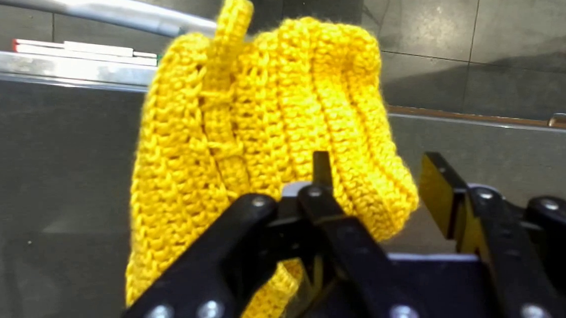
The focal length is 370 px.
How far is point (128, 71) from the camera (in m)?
0.263
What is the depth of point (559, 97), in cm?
126.8
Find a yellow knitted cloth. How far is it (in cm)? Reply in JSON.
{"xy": [266, 100], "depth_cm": 19.7}
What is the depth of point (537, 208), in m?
0.123
